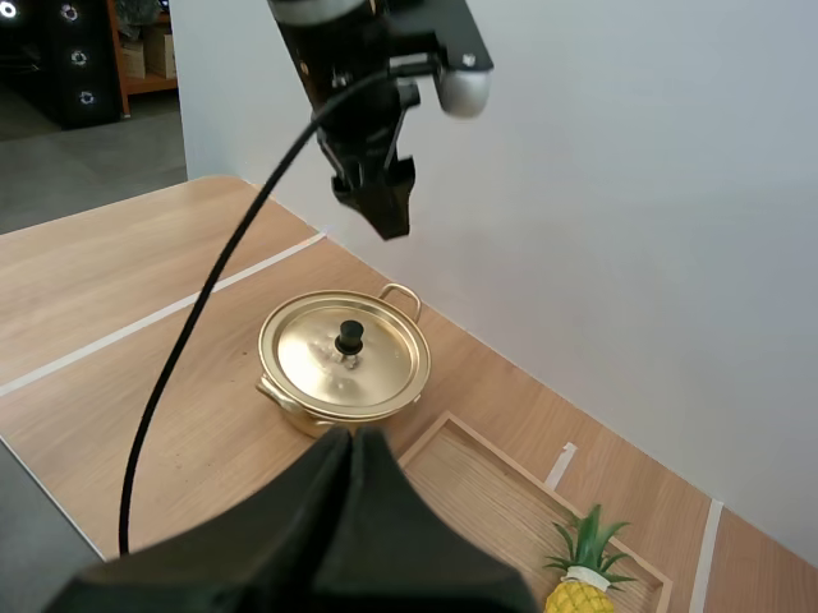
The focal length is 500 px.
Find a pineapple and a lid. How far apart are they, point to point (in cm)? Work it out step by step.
Pineapple: pixel (580, 593), depth ≈ 38.2 cm
Lid: pixel (341, 351), depth ≈ 48.4 cm
Gap in the image plane ≈ 26.9 cm
Depth gap = 48.4 - 38.2 = 10.2 cm
Straight-line distance = √(gap in the image plane² + depth gap²) = √(26.9² + 10.2²) = 28.8 cm
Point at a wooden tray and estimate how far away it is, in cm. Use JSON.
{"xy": [478, 491], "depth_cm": 48.4}
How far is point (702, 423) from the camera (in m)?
0.524
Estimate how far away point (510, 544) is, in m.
0.451
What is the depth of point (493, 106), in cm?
50.0
